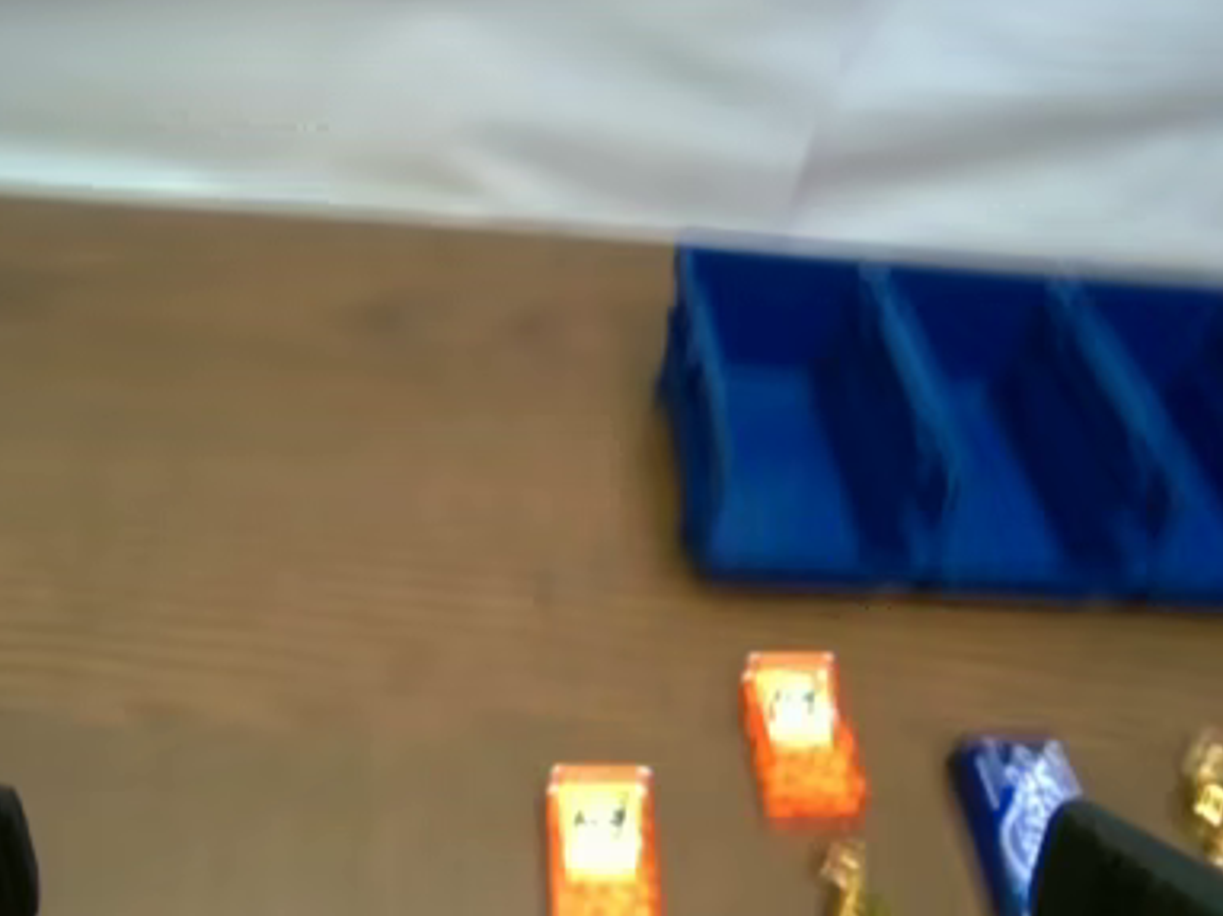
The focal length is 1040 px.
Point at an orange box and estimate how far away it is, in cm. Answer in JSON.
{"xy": [601, 850], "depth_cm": 37.5}
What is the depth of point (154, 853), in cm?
36.2
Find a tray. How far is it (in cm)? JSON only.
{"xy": [857, 371], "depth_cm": 50.6}
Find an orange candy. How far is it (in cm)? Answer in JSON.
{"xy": [799, 732], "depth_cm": 41.4}
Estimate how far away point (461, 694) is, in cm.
41.8
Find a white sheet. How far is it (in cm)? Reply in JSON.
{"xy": [1195, 84], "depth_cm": 58.5}
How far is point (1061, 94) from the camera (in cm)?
58.8
